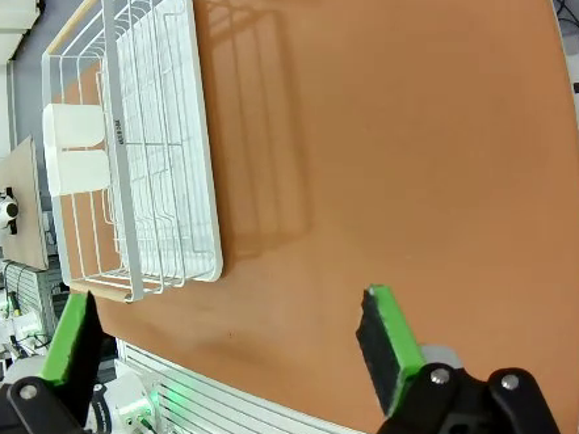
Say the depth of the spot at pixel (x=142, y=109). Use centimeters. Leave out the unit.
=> 69
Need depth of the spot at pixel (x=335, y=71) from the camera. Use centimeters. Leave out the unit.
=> 47
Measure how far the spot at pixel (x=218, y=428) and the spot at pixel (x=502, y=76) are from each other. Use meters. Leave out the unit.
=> 0.76
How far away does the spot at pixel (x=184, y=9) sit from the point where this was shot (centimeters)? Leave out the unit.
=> 61
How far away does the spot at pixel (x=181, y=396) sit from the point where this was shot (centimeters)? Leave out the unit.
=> 92
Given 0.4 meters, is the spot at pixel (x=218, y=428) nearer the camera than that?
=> No.
